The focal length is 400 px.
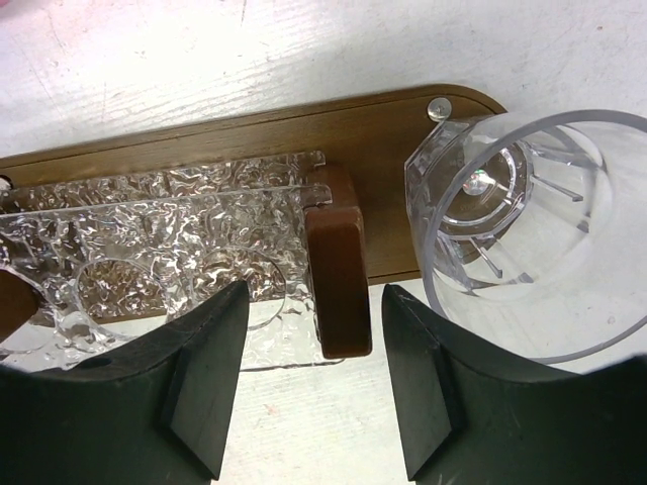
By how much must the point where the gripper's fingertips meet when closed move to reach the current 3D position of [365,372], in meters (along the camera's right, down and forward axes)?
(0.034, 0.074, 0.132)

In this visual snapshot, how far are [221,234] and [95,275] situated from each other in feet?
0.24

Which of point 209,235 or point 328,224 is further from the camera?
point 209,235

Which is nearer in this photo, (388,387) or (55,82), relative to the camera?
(55,82)

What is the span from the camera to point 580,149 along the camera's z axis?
14.6 centimetres

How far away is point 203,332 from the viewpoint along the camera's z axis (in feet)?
0.31

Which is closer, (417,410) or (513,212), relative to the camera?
(417,410)

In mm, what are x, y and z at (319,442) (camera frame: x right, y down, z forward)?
(-1, 156, 307)

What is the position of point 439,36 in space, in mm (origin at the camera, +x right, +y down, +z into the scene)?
(60, -103, 199)

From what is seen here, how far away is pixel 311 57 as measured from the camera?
7.97 inches

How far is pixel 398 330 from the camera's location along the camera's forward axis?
118mm

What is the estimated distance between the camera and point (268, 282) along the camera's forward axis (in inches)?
7.97

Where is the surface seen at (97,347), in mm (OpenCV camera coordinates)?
(-122, 58, 216)

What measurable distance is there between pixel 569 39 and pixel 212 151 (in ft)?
0.62

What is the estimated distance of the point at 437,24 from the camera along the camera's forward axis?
19.7 centimetres

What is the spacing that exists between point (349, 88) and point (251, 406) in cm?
22.9

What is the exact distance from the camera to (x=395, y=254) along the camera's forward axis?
0.22 metres

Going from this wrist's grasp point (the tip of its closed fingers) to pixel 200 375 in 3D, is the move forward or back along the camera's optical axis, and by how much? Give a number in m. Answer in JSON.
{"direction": "back", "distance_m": 0.060}

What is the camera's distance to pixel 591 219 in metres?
0.16

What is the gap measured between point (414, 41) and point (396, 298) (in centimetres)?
14.4

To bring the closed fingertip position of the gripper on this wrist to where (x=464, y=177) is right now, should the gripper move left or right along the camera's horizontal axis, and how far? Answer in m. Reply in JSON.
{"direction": "right", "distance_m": 0.044}

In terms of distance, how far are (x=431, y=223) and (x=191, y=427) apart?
84 mm

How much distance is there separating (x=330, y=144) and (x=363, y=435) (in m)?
0.23

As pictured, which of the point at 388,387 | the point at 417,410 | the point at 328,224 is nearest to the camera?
the point at 417,410

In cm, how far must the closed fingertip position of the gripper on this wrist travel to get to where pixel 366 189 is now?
7.5

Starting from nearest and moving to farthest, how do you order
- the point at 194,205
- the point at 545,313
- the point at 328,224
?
the point at 328,224 → the point at 545,313 → the point at 194,205

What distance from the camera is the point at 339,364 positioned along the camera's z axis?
27.8 cm
